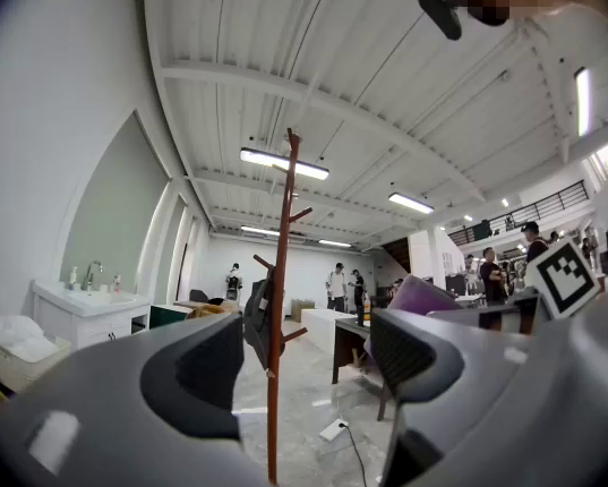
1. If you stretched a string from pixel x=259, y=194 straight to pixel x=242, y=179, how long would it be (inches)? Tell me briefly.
The estimated distance from pixel x=242, y=179 to pixel x=259, y=194 is 22.9 in.
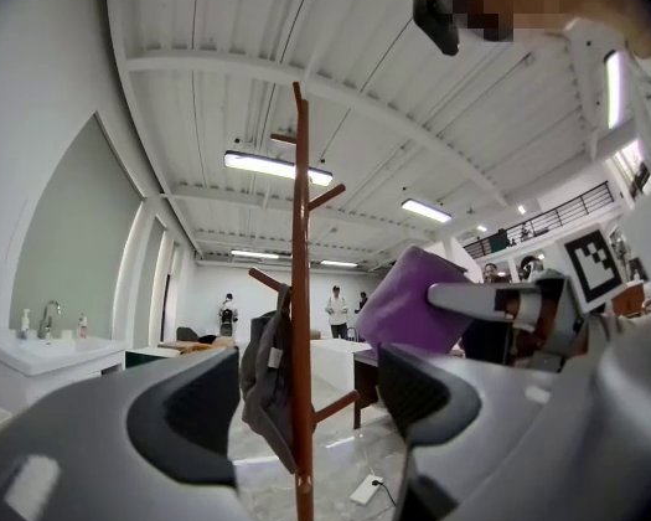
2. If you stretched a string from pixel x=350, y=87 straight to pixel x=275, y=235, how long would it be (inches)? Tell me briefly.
The estimated distance from pixel x=275, y=235 to pixel x=350, y=87 is 125.4 in.
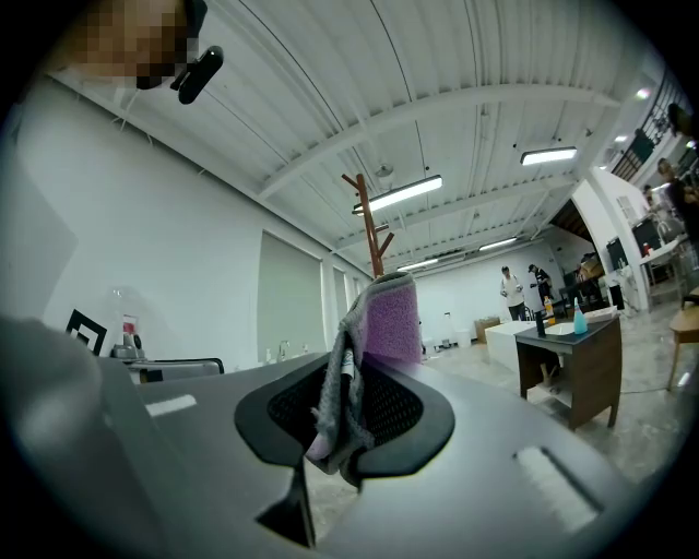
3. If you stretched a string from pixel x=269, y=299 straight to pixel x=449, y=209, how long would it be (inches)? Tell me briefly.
The estimated distance from pixel x=449, y=209 to pixel x=269, y=299 is 122.3 in.
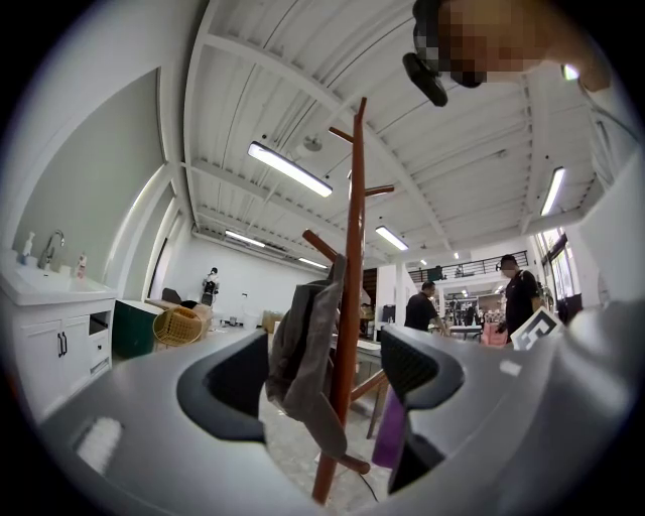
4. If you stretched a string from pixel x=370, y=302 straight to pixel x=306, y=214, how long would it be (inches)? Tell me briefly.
The estimated distance from pixel x=306, y=214 to pixel x=370, y=302 is 153.0 in.
